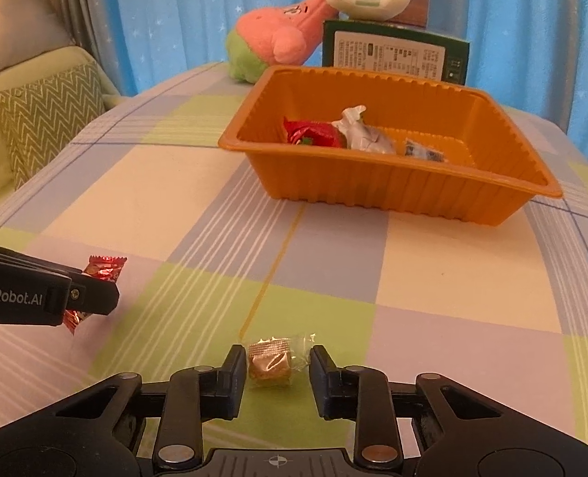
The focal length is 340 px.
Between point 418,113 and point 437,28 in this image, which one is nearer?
point 418,113

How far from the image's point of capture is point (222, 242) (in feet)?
0.832

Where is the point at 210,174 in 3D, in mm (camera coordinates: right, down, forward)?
(-80, -63, 327)

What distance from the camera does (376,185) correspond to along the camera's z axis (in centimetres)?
26.0

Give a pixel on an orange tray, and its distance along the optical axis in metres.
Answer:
[394, 182], 0.254 metres

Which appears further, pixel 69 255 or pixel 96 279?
pixel 69 255

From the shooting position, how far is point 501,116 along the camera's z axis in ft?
1.017

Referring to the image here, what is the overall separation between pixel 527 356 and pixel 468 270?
8.0 cm

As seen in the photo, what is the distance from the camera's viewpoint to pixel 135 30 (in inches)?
41.18

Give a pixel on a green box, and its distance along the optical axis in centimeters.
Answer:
(394, 57), 41.8 centimeters

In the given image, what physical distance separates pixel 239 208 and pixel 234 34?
40.8 centimetres

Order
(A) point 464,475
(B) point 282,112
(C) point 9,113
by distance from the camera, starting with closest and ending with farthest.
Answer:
(A) point 464,475
(B) point 282,112
(C) point 9,113

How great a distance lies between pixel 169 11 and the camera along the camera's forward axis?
0.950m

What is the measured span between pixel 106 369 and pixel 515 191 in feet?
1.018

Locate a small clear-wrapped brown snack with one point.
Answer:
(271,360)

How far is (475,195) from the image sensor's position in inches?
9.70

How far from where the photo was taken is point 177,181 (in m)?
0.318

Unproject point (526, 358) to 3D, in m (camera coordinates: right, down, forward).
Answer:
(0.151, 0.072, 0.177)

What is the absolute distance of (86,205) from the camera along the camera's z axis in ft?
0.964

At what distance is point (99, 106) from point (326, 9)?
93.8 cm
